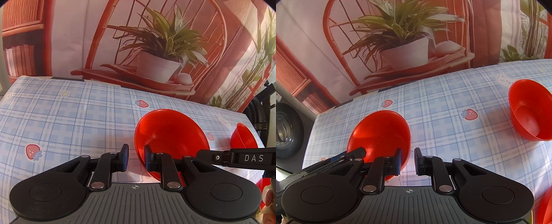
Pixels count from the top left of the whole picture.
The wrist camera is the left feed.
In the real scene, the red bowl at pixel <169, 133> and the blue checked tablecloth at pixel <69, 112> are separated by eighteen centimetres, point to point.
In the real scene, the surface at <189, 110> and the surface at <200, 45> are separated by twenty-one centimetres, point to point.
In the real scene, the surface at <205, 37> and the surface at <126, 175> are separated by forty-two centimetres, point to point.
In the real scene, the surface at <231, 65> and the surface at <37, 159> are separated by sixty-four centimetres, point to point.
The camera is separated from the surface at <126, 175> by seventeen centimetres.
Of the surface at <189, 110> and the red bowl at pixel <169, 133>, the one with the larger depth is the surface at <189, 110>.
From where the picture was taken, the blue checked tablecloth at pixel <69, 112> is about twenty centimetres away.
